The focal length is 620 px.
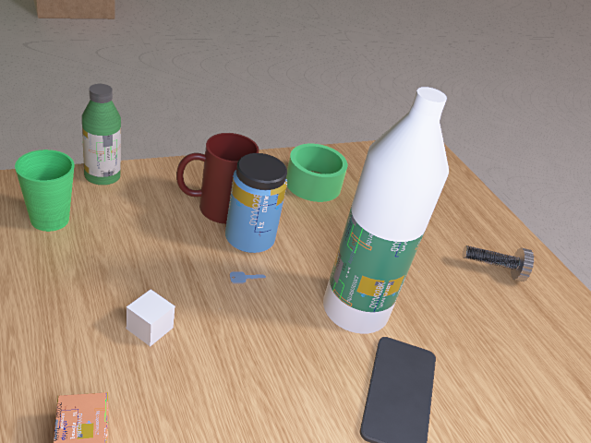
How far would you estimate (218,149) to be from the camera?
87.7 cm

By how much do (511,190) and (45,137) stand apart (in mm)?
1809

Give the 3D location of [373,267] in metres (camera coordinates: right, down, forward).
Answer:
(0.088, 0.052, 0.697)

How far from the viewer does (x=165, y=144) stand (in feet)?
7.604

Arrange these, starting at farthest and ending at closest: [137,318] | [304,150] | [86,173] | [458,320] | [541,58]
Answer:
1. [541,58]
2. [304,150]
3. [86,173]
4. [458,320]
5. [137,318]

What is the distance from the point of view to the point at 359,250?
2.279ft

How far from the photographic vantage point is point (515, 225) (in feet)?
3.313

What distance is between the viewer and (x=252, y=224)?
805mm

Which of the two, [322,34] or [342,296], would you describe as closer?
[342,296]

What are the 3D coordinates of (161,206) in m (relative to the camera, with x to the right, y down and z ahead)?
(-0.193, -0.022, 0.886)

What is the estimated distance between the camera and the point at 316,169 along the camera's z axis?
1.023 m

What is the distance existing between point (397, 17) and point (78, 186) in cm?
332.1

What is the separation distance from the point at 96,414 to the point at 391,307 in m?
0.366

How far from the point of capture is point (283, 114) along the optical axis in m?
2.649

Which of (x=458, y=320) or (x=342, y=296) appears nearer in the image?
(x=342, y=296)

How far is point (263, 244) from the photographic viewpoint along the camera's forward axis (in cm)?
83.3

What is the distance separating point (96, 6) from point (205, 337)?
2.711 meters
